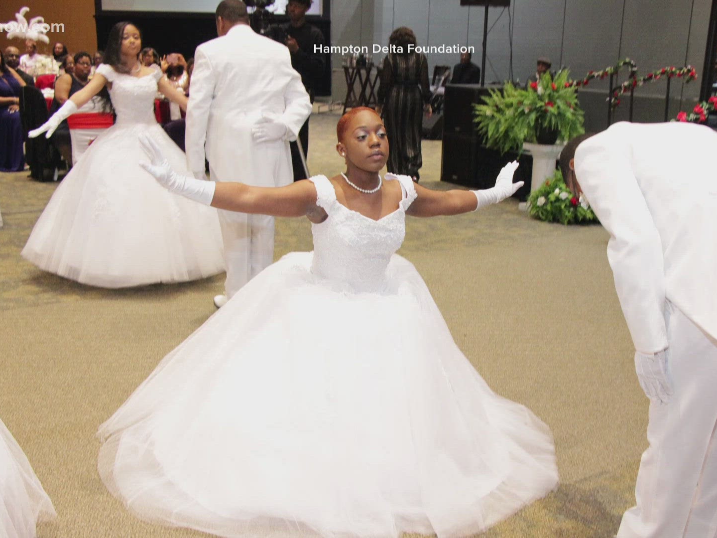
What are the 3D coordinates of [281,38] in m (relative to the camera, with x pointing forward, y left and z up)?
(6.99, 0.66, 2.00)

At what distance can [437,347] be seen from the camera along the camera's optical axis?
2.93m

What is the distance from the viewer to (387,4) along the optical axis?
960 centimetres

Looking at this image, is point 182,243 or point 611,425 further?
point 182,243

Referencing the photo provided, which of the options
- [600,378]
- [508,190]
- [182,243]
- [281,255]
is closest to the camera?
[508,190]

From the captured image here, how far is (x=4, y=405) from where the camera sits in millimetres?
3585

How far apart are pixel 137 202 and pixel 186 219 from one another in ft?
1.08

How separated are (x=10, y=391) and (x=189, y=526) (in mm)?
1578

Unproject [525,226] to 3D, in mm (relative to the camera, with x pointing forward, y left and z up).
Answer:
(7361, -1538, 393)

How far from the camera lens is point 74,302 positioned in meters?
5.06

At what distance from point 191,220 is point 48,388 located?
1831 millimetres

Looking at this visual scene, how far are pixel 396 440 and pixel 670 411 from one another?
2.99 feet

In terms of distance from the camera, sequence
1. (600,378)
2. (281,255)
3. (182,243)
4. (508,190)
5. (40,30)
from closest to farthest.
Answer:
1. (508,190)
2. (600,378)
3. (182,243)
4. (281,255)
5. (40,30)

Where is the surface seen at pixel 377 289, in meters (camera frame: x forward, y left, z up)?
(3.01, -0.07, -0.08)

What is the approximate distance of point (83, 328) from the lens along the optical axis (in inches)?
181

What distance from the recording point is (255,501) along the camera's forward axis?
2607 mm

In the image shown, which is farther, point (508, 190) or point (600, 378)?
point (600, 378)

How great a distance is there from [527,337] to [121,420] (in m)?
2.30

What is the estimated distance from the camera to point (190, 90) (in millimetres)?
4573

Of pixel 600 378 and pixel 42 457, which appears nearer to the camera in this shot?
pixel 42 457

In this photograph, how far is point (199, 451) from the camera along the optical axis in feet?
9.10

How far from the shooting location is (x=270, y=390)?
278 centimetres

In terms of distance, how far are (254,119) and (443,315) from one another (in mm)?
1627
